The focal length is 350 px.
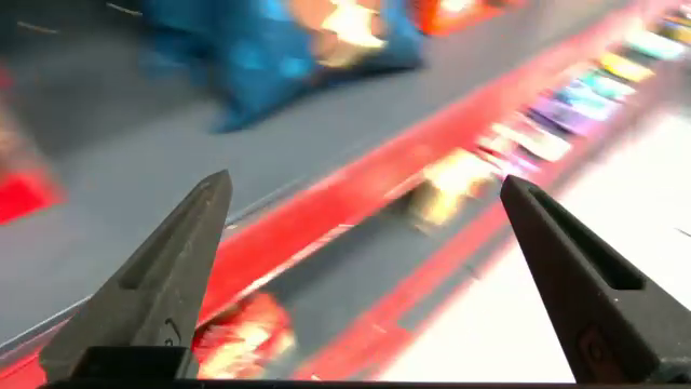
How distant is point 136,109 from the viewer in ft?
1.02

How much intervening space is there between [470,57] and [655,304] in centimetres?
35.1

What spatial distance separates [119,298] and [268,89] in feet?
0.71

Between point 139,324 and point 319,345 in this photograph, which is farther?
point 319,345

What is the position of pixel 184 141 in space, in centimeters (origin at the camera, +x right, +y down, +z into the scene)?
(-12.8, -4.2, 28.2)

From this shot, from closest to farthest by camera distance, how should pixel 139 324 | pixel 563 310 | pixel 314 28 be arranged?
pixel 139 324 < pixel 563 310 < pixel 314 28

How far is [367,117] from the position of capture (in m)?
0.30

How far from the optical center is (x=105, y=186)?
0.25 metres

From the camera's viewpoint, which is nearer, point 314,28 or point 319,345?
point 314,28

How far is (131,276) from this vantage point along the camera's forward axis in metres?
0.08

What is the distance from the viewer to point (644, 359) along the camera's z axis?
0.06m

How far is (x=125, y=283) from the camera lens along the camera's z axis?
0.08m

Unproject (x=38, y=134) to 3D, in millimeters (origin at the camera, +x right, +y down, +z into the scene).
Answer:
(-245, -47, 282)

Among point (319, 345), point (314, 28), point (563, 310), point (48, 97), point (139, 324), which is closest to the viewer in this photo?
point (139, 324)

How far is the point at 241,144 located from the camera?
0.921 feet

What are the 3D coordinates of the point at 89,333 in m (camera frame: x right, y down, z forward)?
(-0.047, 0.026, 0.065)

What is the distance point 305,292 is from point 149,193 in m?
0.44

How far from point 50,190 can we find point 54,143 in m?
0.06

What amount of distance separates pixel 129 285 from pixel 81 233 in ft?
0.60

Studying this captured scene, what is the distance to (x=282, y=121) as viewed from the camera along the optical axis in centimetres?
30.1

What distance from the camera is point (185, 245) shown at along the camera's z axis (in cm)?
8.8

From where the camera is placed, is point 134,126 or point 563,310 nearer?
point 563,310

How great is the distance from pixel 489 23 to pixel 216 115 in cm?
33.7
